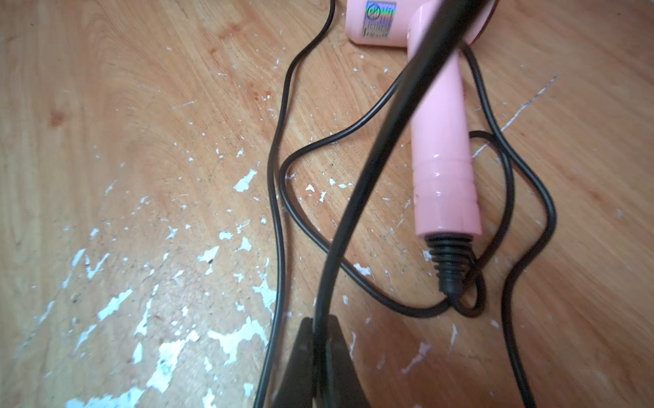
[request] Quick check: how far is the point at <367, 327> from the point at <218, 86>?
A: 0.218 m
B: 0.144 m
[reply] A
[request] Checking: how far is the point at <218, 86> from my camera right now?
A: 0.433 m
B: 0.208 m
[reply] B
[request] Depth estimate for the point at <380, 234>, please.
A: 0.156 m
B: 0.223 m
[reply] A
[request] From where this photo was taken, how far away is the point at <241, 31>?
A: 0.236 m
B: 0.343 m
[reply] A
[request] Given the point at <174, 221> and the point at <552, 113>, return the one closer to the camera.
A: the point at <174, 221>
B: the point at <552, 113>
[reply] A
[request] At what distance from the camera does the point at <367, 327> appear?
A: 0.074 m
B: 0.135 m
C: 0.041 m
[reply] B
